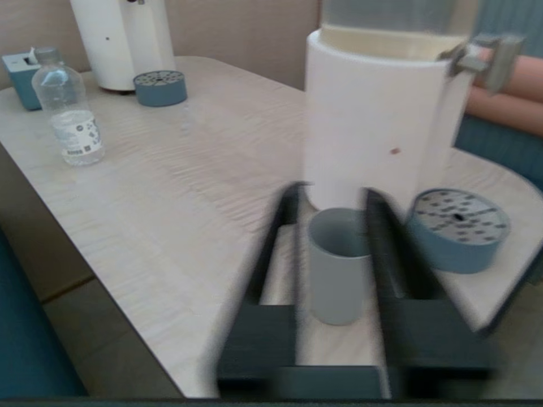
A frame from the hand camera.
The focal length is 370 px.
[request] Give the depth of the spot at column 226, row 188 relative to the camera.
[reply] Approximately 63.9 cm.
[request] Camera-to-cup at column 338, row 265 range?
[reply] Approximately 33.6 cm.
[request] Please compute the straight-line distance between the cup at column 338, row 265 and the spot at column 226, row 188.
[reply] Approximately 34.4 cm.
